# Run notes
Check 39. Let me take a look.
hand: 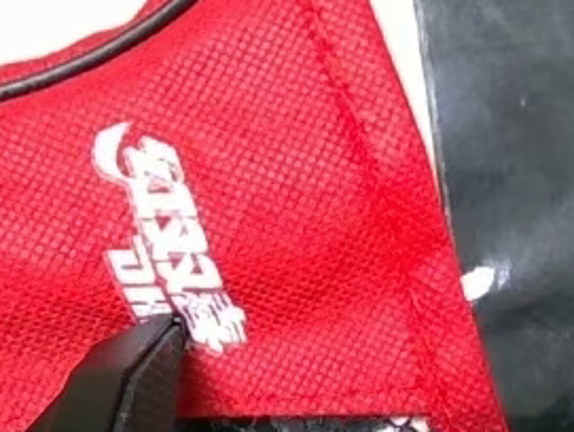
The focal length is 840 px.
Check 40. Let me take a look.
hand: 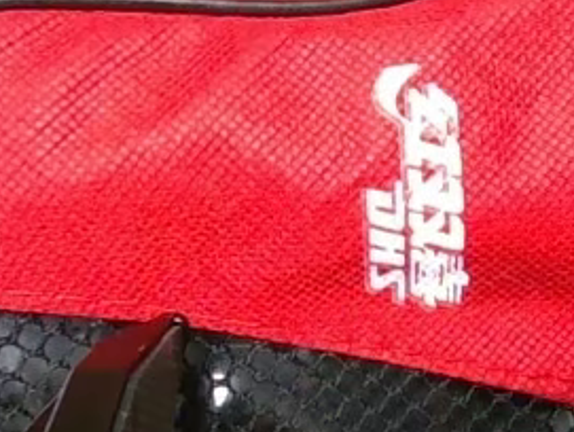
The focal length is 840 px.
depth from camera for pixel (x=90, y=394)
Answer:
4.2 inches.
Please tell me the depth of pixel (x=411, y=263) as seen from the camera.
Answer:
5.8 inches.
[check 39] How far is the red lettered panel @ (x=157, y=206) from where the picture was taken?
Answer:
5.4 inches.
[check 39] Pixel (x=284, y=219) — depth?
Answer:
5.4 inches.
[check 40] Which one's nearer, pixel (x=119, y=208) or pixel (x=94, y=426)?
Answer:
Pixel (x=94, y=426).
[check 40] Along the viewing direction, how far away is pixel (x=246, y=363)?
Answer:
5.8 inches.
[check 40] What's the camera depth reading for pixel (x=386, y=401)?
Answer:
5.7 inches.
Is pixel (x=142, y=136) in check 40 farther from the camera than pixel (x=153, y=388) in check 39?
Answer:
Yep.
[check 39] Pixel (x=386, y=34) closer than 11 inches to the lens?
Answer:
Yep.
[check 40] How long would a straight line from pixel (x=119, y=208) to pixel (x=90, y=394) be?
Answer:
2.0 inches.
